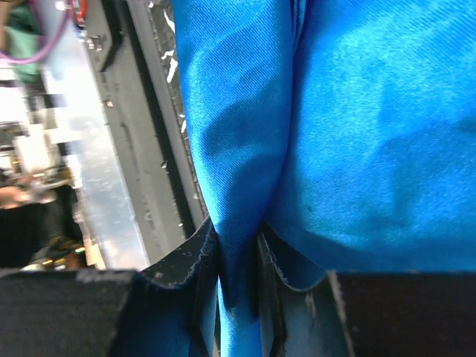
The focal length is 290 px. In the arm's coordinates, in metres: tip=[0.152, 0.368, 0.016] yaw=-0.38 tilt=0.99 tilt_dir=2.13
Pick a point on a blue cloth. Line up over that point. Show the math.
Blue cloth: at (331, 108)
Going straight down, the gripper lands at: (249, 214)
Offset right in the image ≈ 0.045 m
Offset up in the image ≈ 0.059 m
Image right, in the arm's axes = (cos(yaw), sin(yaw)) = (cos(-0.38), sin(-0.38)) = (0.929, -0.371)
Image up, in the arm's axes = (-sin(yaw), cos(yaw)) = (0.371, 0.929)
Move = offset right · image right + offset up · image up = 0.045 · (0.929, -0.371) + 0.059 · (0.371, 0.929) = (0.064, 0.038) m
Target = tip + move = (0.152, 0.368) + (0.064, 0.038) = (0.216, 0.406) m
Distance to move = √(0.064² + 0.038²) = 0.074 m
Lined up before the move (within 0.02 m)? 0.074 ≥ 0.02, so no
